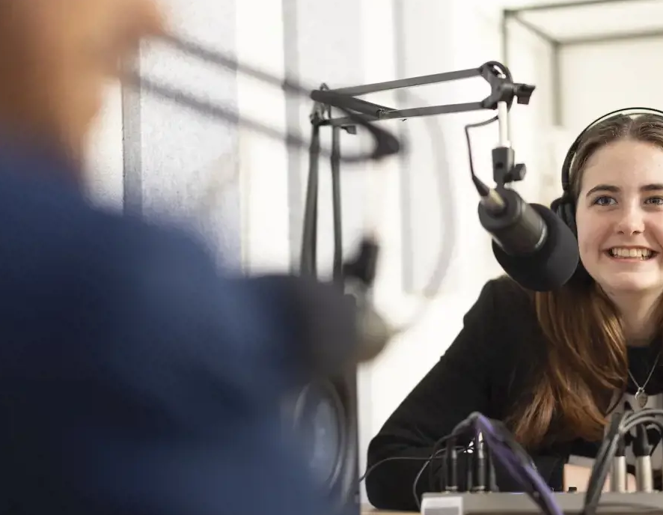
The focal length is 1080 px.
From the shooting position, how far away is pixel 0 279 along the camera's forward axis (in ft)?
0.81

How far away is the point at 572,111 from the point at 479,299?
156 cm

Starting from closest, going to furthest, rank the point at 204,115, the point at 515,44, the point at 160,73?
the point at 160,73 → the point at 204,115 → the point at 515,44

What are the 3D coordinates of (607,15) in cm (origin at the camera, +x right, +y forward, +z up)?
(78, 304, 69)

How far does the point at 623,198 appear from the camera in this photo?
59.9 inches

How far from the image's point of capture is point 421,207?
2278 mm

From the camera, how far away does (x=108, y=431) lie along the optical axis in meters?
0.25

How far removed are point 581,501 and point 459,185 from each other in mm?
1690

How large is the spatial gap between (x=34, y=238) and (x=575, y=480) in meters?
1.06

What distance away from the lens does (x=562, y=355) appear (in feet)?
4.82

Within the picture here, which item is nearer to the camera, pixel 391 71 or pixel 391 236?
pixel 391 71

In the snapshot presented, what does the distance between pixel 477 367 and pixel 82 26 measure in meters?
1.36

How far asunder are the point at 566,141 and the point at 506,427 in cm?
160

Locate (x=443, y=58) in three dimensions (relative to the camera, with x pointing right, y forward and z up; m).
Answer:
(0.27, 2.59, 0.48)

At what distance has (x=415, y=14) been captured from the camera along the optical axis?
8.33 ft

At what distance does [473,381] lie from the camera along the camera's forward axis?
5.17 ft

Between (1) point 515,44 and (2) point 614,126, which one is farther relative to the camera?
(1) point 515,44

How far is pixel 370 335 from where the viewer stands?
0.63m

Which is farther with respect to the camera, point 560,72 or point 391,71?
point 560,72

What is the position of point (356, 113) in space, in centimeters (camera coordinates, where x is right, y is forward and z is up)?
(2, 84, 11)

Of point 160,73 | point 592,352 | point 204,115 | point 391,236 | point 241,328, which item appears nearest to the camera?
point 241,328

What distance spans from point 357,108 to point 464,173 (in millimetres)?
1896

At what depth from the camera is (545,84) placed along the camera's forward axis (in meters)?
3.10
